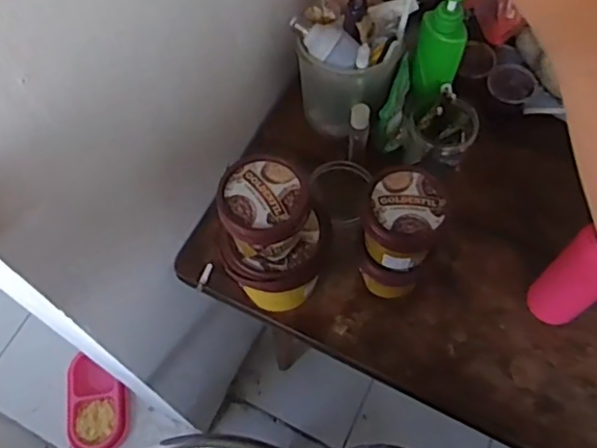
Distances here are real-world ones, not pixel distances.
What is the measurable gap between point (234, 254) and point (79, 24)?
31.0 cm

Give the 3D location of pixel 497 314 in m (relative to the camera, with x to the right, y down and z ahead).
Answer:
(0.257, 0.116, 0.789)

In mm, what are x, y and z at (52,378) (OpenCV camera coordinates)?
(-643, 404, 1539)

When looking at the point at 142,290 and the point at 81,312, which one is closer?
the point at 81,312

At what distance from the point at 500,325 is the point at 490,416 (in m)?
0.113

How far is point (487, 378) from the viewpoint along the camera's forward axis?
751 millimetres

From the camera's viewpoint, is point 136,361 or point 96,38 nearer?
point 96,38

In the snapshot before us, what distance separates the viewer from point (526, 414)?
737 mm

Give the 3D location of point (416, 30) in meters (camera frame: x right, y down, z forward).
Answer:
(0.152, -0.249, 0.770)

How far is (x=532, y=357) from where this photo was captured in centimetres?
76.2

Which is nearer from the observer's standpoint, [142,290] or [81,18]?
[81,18]

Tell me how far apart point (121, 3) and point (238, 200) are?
8.46 inches

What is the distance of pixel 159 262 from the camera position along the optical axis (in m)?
0.802

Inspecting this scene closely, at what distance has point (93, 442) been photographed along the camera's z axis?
1.478 m

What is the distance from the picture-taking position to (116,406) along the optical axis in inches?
59.33

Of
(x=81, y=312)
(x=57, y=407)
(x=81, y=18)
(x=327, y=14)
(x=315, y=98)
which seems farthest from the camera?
(x=57, y=407)

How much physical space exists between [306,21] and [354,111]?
0.436 ft

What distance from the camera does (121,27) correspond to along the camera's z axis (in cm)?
51.6

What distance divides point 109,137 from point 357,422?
1160mm

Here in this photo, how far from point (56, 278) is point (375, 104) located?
0.462 m

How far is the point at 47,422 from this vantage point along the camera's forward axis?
1.546m

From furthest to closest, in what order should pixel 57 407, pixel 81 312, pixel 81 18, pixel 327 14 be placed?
1. pixel 57 407
2. pixel 327 14
3. pixel 81 312
4. pixel 81 18

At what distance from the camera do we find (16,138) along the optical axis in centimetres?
43.9
